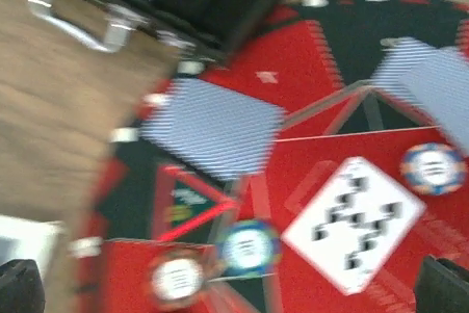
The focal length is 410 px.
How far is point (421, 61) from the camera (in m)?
0.345
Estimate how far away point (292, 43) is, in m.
0.362
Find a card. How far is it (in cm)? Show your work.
Location: (356, 220)
Edges: (317, 269), (391, 178)
Apparent size = sqrt((391 - 317)**2 + (269 - 178)**2) = 117 px
Actual size ~ 9.1 cm
Depth = focal length * actual size / apparent size = 410 * 9.1 / 117 = 31.9 cm
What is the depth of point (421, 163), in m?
0.306
